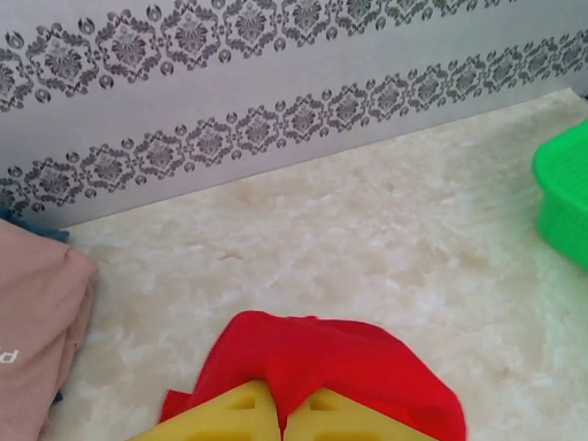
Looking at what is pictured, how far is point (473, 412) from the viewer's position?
0.414 meters

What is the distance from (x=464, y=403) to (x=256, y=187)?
0.344 m

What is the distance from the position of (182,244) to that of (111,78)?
0.642 ft

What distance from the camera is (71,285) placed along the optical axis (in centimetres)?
41.9

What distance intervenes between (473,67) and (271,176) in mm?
305

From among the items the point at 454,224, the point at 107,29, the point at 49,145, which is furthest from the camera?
the point at 454,224

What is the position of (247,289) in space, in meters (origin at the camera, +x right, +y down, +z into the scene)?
(-0.051, 0.077, 0.493)

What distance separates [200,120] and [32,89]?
0.168m

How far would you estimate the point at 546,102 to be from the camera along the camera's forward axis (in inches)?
27.89

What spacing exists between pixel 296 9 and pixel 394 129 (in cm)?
24.4

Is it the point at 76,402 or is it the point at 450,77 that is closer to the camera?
the point at 76,402

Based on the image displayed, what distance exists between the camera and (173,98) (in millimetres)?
476

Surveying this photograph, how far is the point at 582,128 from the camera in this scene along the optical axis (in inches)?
20.65

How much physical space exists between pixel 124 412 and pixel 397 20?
1.635 ft

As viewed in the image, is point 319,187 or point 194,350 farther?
point 319,187

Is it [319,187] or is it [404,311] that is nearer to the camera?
[404,311]

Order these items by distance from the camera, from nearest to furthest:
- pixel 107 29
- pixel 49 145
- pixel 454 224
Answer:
1. pixel 107 29
2. pixel 49 145
3. pixel 454 224

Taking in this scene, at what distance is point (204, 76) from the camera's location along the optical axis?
47.2cm

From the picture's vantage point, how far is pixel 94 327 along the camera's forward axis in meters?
0.460

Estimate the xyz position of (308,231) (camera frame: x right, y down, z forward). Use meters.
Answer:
(0.017, 0.014, 0.545)

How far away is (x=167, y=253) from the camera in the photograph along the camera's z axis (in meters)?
0.522

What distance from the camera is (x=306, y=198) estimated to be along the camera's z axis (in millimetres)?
578

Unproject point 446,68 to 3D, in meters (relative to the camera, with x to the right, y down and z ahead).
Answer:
(0.196, -0.196, 0.596)
